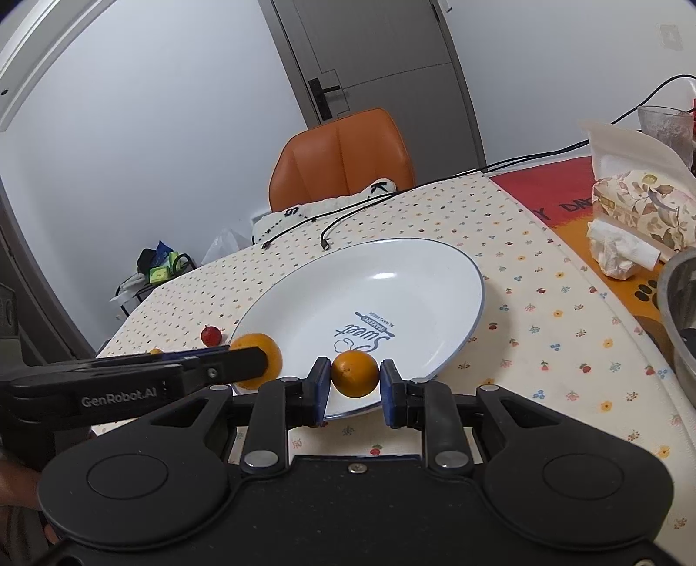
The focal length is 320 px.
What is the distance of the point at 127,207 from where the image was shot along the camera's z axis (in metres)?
1.71

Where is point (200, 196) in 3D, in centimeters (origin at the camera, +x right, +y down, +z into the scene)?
(-94.6, -54.4, 173.4)

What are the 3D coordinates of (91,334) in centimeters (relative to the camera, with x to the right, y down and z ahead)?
(-244.1, 43.1, 220.9)

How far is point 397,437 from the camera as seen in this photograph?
0.598ft

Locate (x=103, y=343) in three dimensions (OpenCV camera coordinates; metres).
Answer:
(-2.311, 0.506, 2.253)

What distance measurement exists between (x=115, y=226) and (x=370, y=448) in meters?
2.37

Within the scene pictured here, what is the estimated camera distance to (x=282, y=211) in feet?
3.14

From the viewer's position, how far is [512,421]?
0.221 ft

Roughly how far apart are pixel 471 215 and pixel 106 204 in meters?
2.31

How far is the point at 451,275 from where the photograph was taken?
0.843 feet

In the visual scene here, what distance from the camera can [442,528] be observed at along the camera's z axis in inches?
1.55

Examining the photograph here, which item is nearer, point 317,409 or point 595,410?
point 317,409

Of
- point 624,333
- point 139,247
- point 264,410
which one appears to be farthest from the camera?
point 139,247

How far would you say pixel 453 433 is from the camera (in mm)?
67

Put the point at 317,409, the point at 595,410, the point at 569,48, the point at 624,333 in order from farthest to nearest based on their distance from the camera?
the point at 569,48
the point at 624,333
the point at 595,410
the point at 317,409

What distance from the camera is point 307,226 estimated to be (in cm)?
58.6

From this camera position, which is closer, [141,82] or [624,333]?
[624,333]

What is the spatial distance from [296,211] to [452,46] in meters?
1.33

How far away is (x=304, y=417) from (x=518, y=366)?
6.16 inches

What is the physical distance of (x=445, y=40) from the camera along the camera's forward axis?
4.341 ft

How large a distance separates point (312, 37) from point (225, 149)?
78.7 cm

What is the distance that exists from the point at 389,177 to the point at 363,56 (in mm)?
1054

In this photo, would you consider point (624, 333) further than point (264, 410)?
Yes
